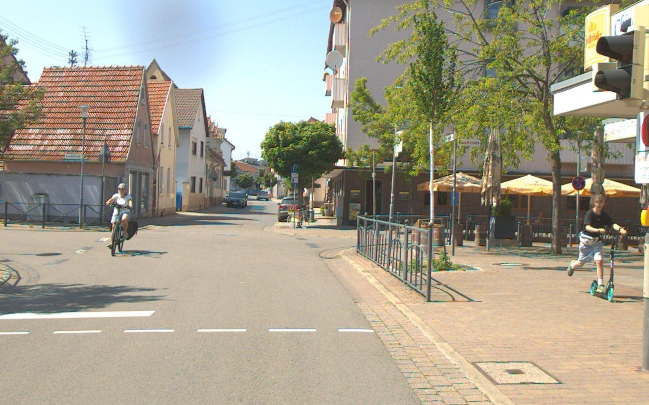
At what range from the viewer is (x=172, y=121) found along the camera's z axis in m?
49.1

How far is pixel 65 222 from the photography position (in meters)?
33.4

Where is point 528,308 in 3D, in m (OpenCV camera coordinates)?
(2.55, 1.27, 9.83)

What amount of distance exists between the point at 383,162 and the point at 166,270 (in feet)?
82.7

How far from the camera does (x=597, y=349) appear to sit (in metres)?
7.32

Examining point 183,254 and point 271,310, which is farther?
point 183,254

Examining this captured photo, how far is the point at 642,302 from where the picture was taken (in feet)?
34.0

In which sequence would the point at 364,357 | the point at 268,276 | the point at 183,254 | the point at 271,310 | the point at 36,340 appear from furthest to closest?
the point at 183,254 > the point at 268,276 > the point at 271,310 > the point at 36,340 > the point at 364,357

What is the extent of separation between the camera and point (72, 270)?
1606 cm

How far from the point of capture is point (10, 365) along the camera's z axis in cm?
666

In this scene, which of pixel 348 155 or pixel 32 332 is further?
pixel 348 155

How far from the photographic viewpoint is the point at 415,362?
6.84 meters

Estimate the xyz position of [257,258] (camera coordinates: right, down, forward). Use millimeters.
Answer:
(-1586, 1268, 18429)

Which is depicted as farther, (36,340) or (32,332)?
(32,332)

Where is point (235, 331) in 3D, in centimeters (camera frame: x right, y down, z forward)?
(-94, 130, 823)

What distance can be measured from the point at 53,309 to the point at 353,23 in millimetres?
32319

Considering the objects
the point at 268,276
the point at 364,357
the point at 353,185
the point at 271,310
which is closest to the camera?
the point at 364,357

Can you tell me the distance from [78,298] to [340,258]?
9.71 m

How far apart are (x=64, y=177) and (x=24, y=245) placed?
463 inches

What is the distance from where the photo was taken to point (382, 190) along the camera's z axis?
40.6 metres

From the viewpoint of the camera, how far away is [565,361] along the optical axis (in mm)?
7021

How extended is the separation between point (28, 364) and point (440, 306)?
17.3ft

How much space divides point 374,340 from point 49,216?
93.7 ft
